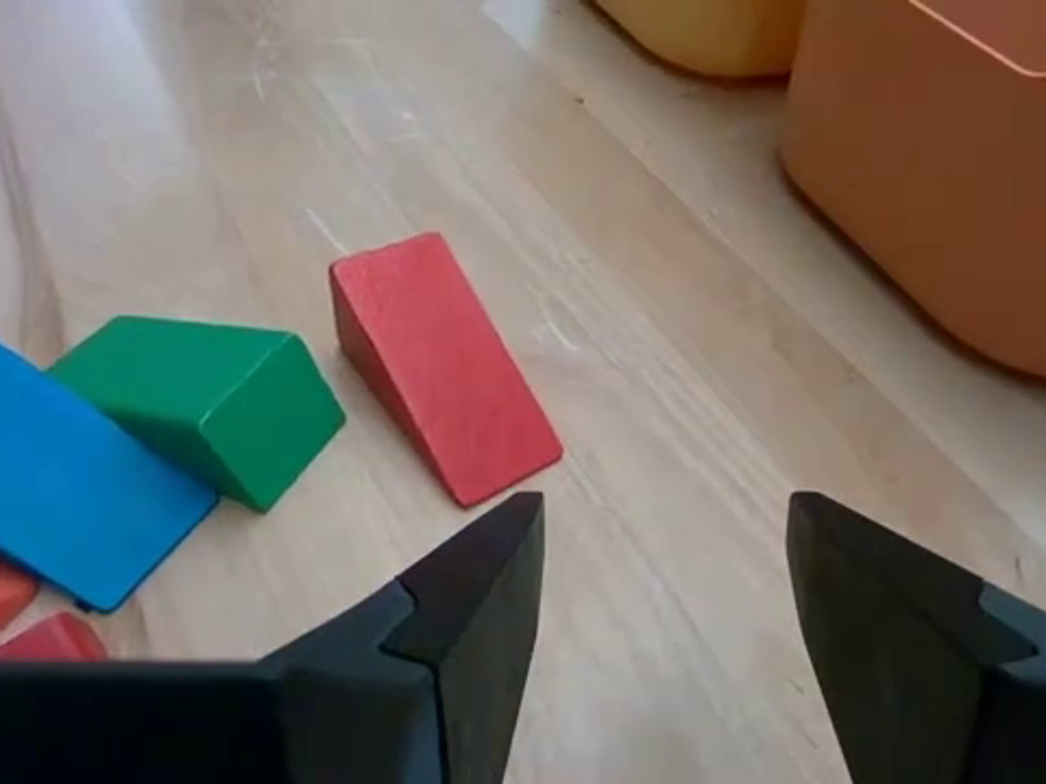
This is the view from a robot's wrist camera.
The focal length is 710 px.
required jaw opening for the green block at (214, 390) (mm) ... 30
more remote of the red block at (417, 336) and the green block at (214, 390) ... red block
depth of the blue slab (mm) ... 130
